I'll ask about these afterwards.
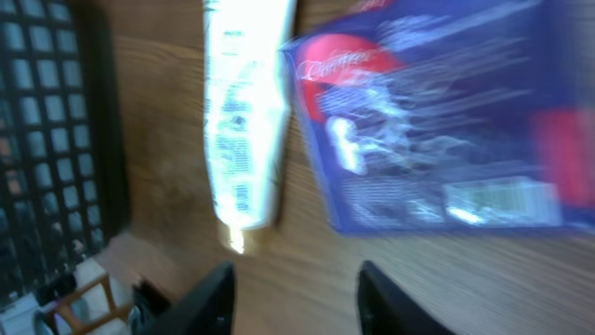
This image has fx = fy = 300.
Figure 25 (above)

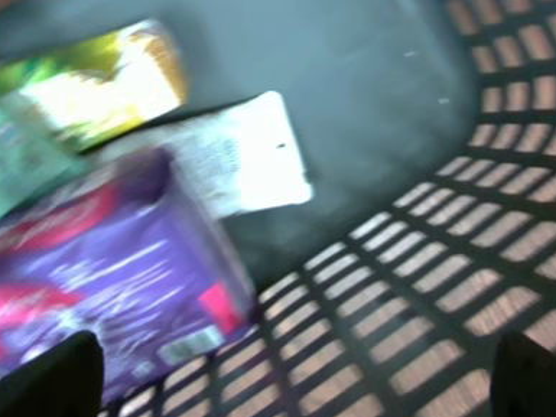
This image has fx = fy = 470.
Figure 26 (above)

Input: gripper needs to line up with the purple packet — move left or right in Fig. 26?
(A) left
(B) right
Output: A
